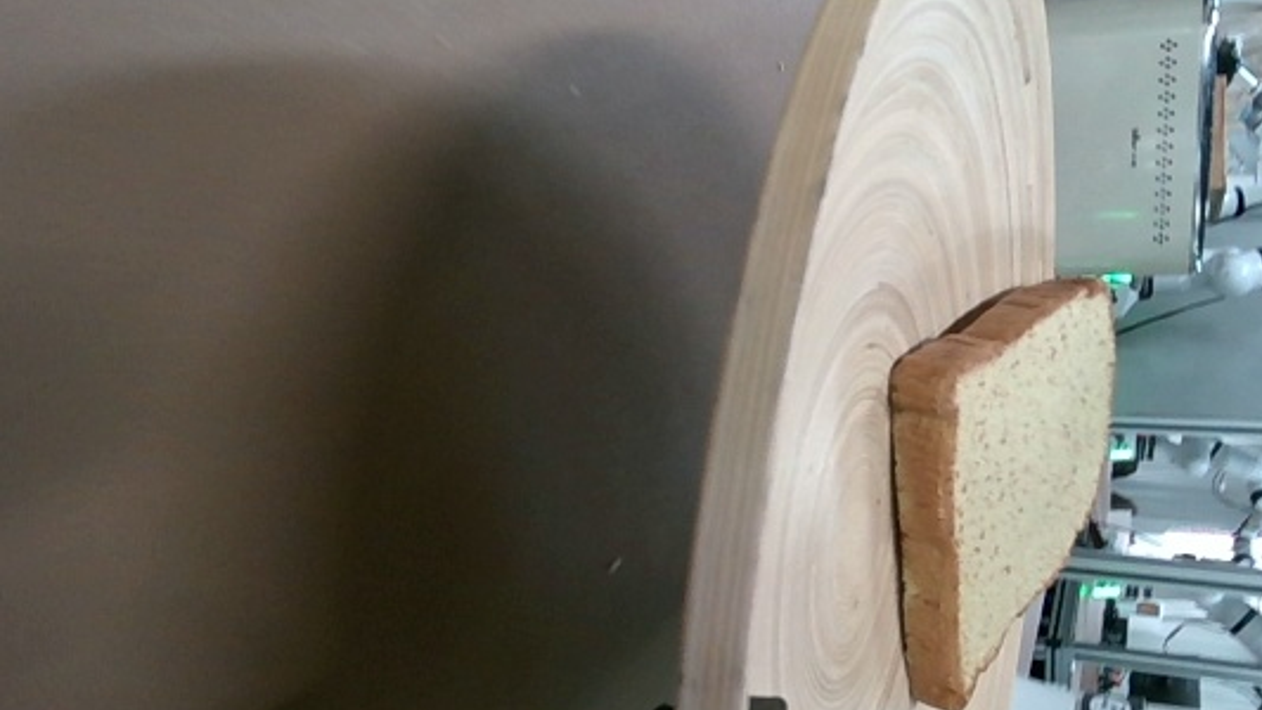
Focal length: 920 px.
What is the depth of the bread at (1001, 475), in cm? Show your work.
True size ≈ 9.7 cm
Opposite edges: (1001, 294), (1001, 644)
Apparent size = 644 - 294 = 350 px
Depth = focal length × true size / apparent size = 920 × 9.7 / 350 = 25.5 cm
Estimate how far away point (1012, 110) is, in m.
0.255
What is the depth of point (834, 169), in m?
0.113
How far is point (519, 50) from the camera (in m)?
0.214
